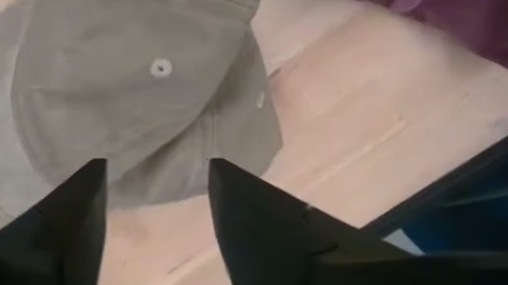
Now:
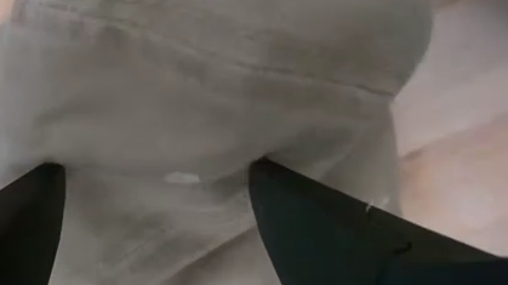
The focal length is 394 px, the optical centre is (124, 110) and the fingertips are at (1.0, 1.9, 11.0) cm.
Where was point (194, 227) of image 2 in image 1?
[165, 122]
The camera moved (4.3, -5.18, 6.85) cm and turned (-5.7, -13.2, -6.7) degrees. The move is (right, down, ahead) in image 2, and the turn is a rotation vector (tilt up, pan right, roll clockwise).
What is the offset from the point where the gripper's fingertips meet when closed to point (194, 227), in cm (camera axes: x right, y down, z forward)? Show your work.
Match in image 1: (165, 122)
Lens distortion: small
Without the rotation = (165, 122) rotated by (5.7, 13.2, 6.7) degrees = (261, 93)
Shift in y = 93 − 227 = -134 px
Pixels from centre = 93 − 110 = -17 px
Depth = (focal length × move down − pixels from centre × move ahead) ÷ shift = (394 × (-5.18) − (-17) × 6.85) ÷ (-134) = (-2040.92 − (-116.45)) ÷ (-134) = -1924.47 ÷ (-134) = 14.4 cm
Right of the camera = (x − centre x) × depth ÷ focal length = (194 − 124) × 14.4 ÷ 394 = 2.6 cm
Down from the camera = (y − centre y) × depth ÷ focal length = (227 − 110) × 14.4 ÷ 394 = 4.3 cm
From the fingertips = (right, down, depth) − fingertips = (2.6, 4.3, 14.4) − (1.0, 1.9, 11.0) = (1.6, 2.4, 3.4) cm
Would closing now pinch that exact spot? no
